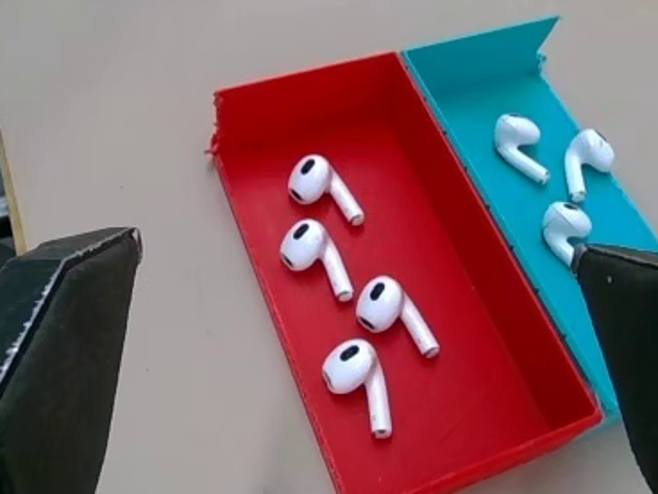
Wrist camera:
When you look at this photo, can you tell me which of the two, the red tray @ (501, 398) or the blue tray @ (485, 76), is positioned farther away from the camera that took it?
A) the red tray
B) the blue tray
B
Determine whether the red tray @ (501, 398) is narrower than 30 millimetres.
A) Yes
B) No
B
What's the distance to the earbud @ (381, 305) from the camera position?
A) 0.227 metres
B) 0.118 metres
A
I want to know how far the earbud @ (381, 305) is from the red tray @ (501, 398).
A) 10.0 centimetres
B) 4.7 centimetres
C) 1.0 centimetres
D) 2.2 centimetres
B
